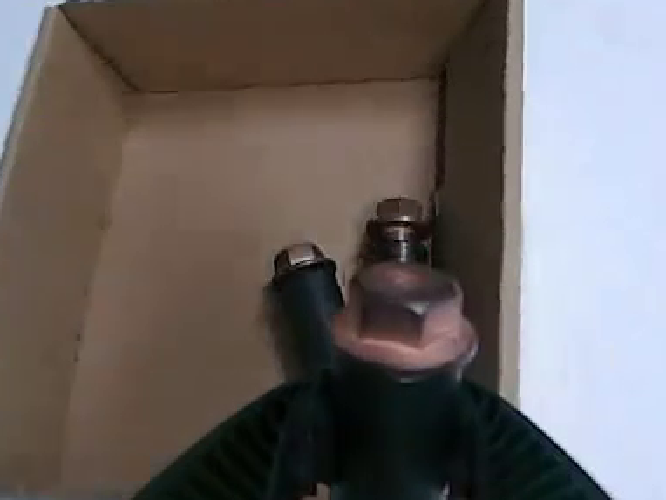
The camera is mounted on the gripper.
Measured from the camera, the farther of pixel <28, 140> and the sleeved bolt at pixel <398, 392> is pixel <28, 140>.
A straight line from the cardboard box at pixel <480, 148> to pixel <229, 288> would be 4.0 inches long.
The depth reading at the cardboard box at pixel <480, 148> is 8.9 inches.
